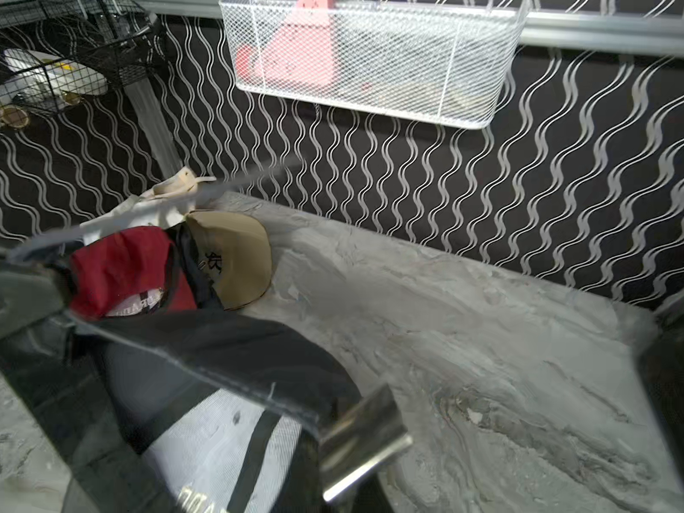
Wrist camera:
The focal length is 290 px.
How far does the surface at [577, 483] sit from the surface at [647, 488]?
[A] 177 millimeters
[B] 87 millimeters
[B]
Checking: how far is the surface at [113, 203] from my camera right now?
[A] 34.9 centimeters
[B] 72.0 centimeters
[B]
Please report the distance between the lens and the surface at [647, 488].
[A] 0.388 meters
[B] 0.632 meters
[A]
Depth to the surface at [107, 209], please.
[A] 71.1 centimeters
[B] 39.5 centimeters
[A]
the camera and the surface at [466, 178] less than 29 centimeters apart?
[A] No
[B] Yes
[A]
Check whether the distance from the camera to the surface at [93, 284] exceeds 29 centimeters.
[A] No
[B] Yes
[B]
